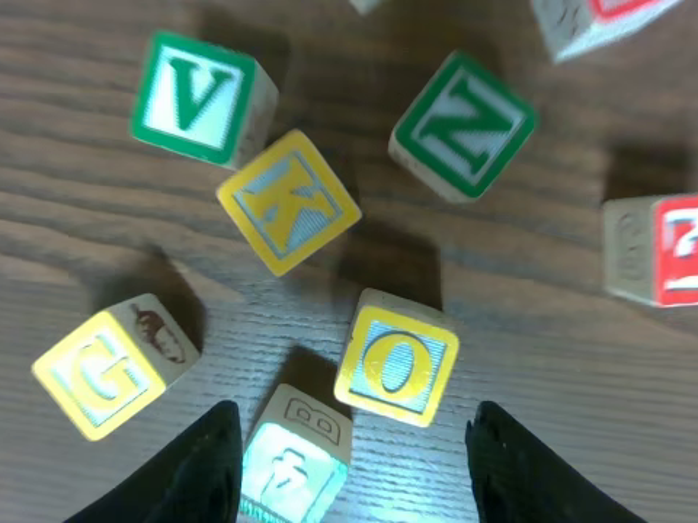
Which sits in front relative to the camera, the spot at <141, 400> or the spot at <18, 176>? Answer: the spot at <141, 400>
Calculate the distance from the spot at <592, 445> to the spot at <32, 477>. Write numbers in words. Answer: eight inches
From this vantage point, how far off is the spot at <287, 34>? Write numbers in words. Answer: six inches
